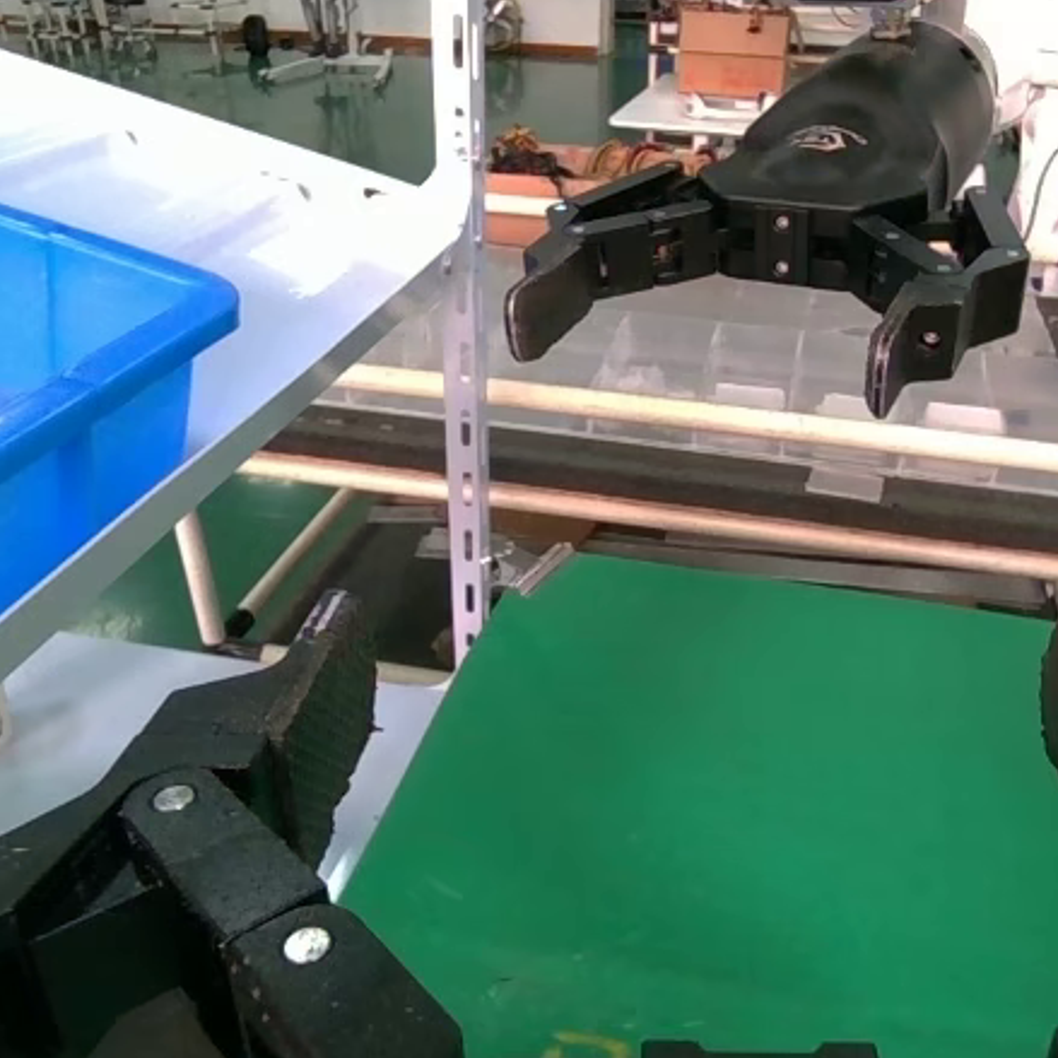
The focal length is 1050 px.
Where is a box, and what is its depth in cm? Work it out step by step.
Pixel: (729, 42)
Edge pixels: (678, 51), (786, 55)
Size in pixels = √((786 − 678)² + (55 − 51)²) = 108 px
Actual size ≈ 36.3 cm
Distance = focal length × actual size / size in pixels = 1050 × 36.3 / 108 = 352.9 cm
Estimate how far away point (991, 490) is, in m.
0.985
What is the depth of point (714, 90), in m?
3.528
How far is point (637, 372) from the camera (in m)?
1.061
